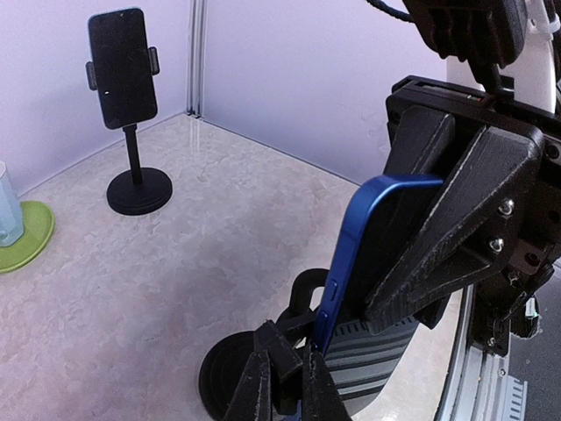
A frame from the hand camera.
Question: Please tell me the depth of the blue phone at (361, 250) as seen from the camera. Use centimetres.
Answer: 8.0 centimetres

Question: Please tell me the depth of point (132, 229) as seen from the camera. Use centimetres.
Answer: 41.5 centimetres

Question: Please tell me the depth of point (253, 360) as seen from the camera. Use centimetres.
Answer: 8.5 centimetres

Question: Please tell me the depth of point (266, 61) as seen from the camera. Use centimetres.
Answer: 62.8 centimetres

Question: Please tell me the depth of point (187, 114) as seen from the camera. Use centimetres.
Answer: 77.2 centimetres

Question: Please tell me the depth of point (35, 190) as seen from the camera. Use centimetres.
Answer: 43.8 centimetres

